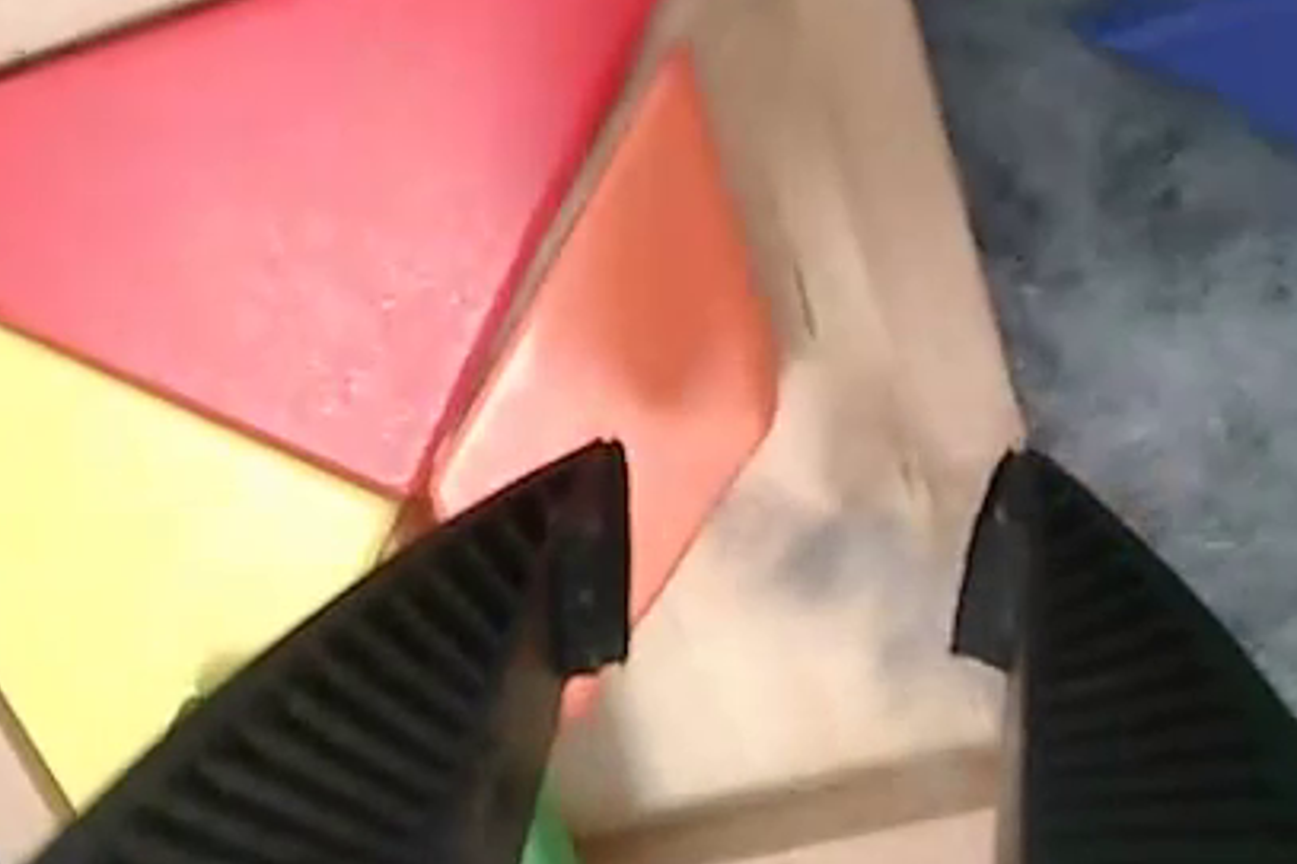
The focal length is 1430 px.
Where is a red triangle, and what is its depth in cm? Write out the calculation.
Position in the image: (275, 202)
Edges: (222, 3), (387, 486)
Apparent size = sqrt((387 - 222)**2 + (486 - 3)**2) = 510 px
Actual size ~ 4.7 cm
Depth = focal length * actual size / apparent size = 1430 * 4.7 / 510 = 13.2 cm
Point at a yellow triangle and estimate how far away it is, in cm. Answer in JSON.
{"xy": [109, 543], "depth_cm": 14.2}
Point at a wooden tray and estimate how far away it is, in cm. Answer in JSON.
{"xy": [791, 754], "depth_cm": 15.7}
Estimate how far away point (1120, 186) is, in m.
0.13
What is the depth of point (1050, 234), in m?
0.13
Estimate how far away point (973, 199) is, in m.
0.13
